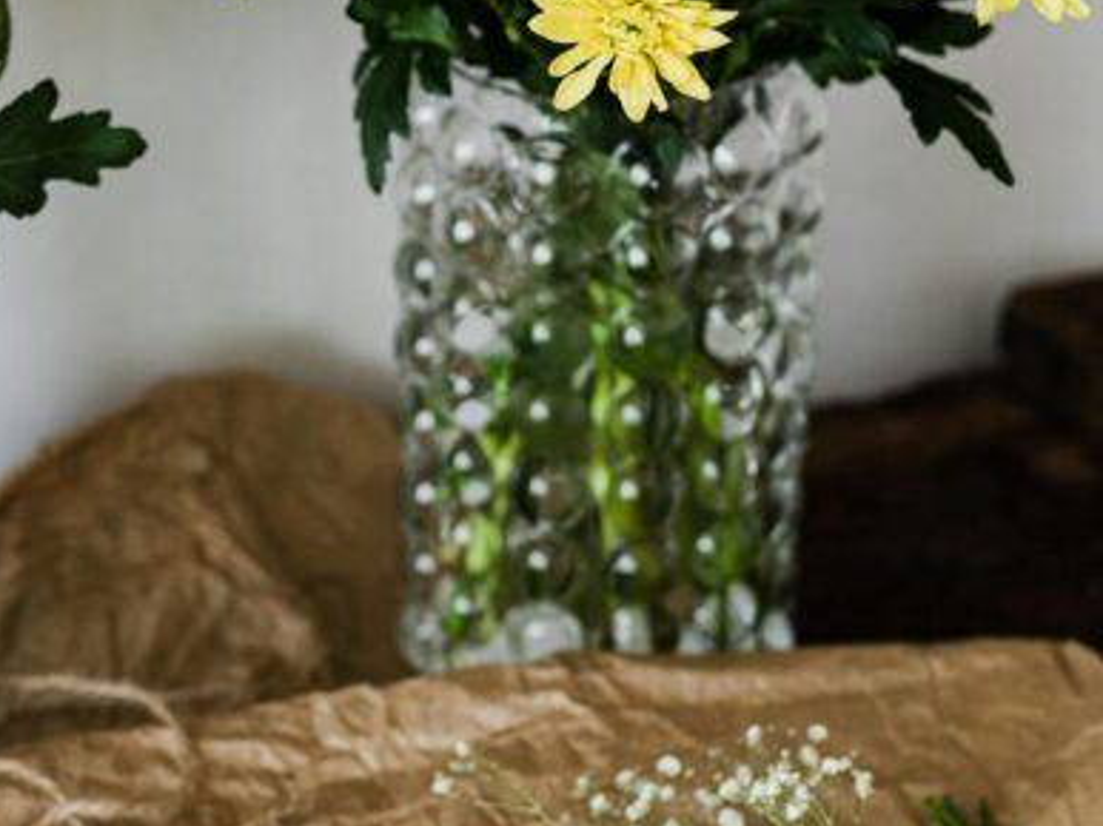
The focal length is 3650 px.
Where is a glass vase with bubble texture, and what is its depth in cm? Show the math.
Position in the image: (602, 377)
Edges: (568, 645), (625, 126)
Size in pixels = sqrt((625 - 568)^2 + (645 - 126)^2) = 522 px
Actual size: about 19.4 cm
Depth = focal length * actual size / size in pixels = 3650 * 19.4 / 522 = 135.7 cm
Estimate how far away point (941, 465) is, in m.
1.613
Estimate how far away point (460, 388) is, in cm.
138.0
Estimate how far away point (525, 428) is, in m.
1.361
